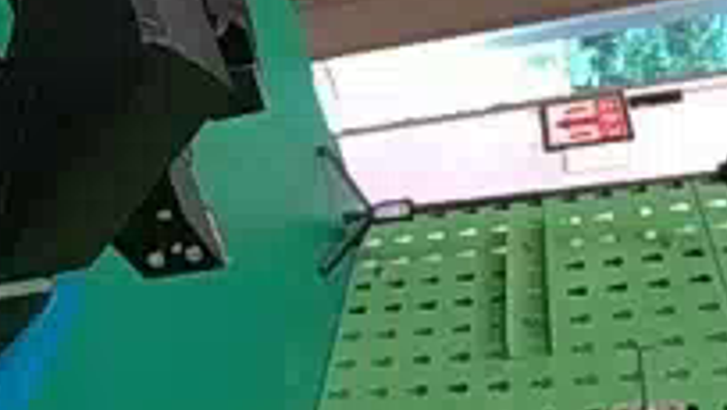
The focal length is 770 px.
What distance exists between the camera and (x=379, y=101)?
3.535 m

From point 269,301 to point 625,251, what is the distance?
491 millimetres

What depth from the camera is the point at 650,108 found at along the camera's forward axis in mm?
1584

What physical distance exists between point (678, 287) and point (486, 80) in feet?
8.482

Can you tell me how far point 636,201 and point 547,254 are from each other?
167mm

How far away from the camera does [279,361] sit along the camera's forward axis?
867 millimetres

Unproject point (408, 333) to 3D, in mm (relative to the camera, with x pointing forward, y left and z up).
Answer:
(1017, -58, -169)

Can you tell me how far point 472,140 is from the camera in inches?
68.09

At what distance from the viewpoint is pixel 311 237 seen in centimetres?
103.6

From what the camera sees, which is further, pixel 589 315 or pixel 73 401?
pixel 589 315

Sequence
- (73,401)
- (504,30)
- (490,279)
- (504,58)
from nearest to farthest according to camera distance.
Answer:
(73,401), (490,279), (504,30), (504,58)

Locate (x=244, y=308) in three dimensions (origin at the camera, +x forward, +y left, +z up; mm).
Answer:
(803, 125, -108)

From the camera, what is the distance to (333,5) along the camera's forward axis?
9.983ft

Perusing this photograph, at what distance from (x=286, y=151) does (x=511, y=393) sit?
16.26 inches

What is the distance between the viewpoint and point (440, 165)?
1.769 metres

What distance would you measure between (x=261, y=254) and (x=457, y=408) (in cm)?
28.9

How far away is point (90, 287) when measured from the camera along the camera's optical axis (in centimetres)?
56.8

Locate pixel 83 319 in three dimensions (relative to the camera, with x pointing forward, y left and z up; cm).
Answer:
(55.2, 20.2, -8.2)

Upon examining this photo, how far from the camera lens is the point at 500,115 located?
171.7 centimetres

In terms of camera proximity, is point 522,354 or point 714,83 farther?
point 714,83

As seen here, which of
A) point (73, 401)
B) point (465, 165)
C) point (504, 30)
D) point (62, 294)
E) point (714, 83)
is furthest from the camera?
point (504, 30)

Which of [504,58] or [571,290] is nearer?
[571,290]

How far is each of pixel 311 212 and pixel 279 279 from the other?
170 mm
